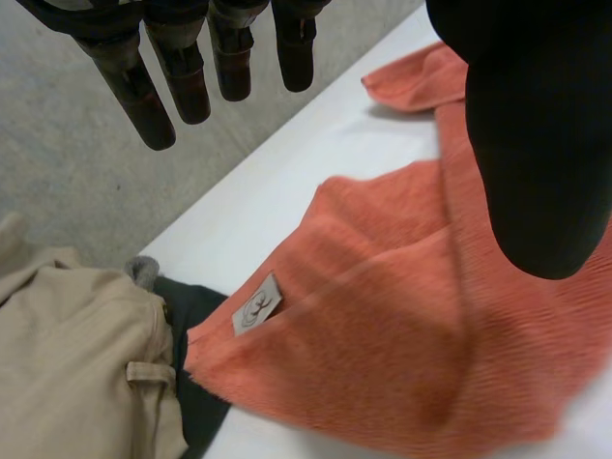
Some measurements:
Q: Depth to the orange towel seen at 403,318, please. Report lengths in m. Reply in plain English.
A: From where the picture was taken, the orange towel seen at 403,318 is about 0.194 m away.
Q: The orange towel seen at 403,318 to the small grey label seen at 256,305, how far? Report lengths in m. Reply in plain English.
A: The distance separating the orange towel seen at 403,318 and the small grey label seen at 256,305 is roughly 0.124 m.
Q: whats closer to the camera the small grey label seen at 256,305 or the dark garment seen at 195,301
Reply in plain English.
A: Of the small grey label seen at 256,305 and the dark garment seen at 195,301, the one in front from the camera's view is the small grey label.
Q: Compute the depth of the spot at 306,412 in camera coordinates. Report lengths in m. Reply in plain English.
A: Seen from the camera, the spot at 306,412 lies at a depth of 0.203 m.
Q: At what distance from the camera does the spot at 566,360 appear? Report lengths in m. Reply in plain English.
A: The spot at 566,360 sits 0.147 m from the camera.
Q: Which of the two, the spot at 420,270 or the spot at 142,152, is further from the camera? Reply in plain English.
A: Of the spot at 420,270 and the spot at 142,152, the more remote from the camera is the spot at 142,152.
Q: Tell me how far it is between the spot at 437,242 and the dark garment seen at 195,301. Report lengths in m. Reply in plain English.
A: The estimated distance from the dark garment seen at 195,301 to the spot at 437,242 is 0.238 m.
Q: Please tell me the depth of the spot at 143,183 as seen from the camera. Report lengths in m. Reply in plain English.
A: The spot at 143,183 has a depth from the camera of 0.623 m.
